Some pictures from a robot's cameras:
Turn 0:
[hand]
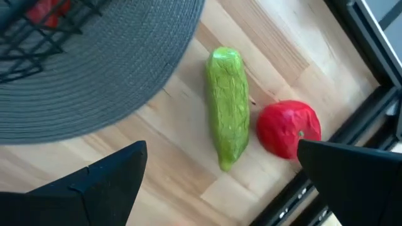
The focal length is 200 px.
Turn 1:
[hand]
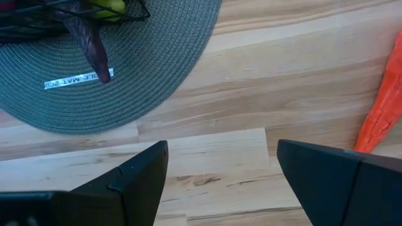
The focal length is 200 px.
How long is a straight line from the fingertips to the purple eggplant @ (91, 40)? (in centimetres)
16.3
